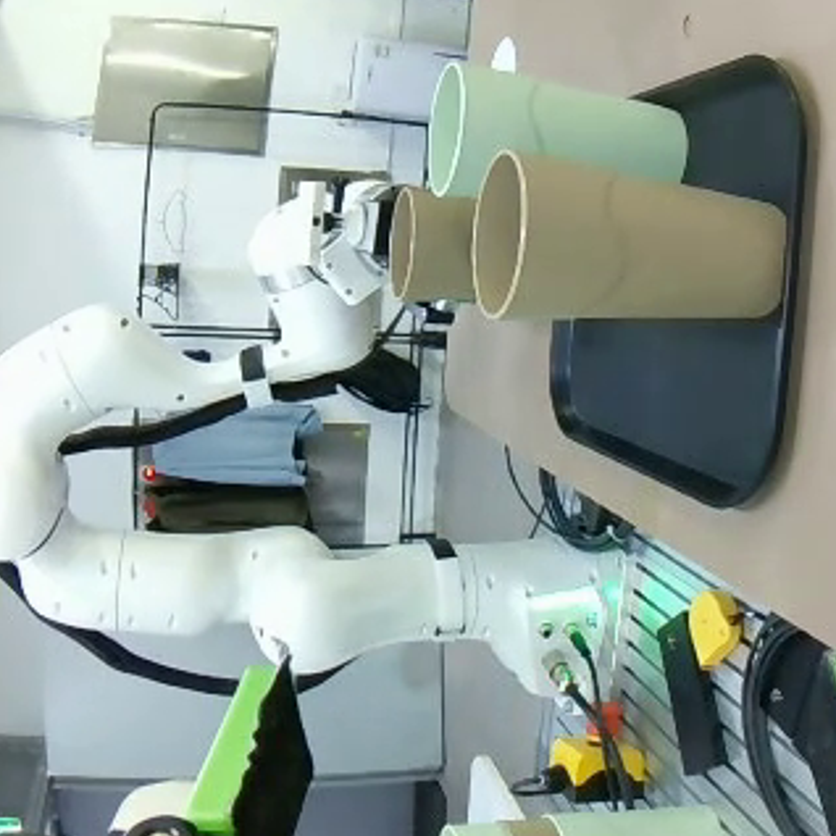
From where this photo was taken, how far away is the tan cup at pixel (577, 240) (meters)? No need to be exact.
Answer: Approx. 0.44 meters
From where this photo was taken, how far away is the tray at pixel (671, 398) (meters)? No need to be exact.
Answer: Approx. 0.63 meters
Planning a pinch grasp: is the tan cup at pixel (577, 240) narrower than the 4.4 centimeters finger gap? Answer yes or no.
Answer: No
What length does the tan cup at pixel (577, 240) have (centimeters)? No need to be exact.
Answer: Approx. 17 centimeters
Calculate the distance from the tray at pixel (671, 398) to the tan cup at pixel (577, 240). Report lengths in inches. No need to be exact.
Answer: Approx. 8 inches
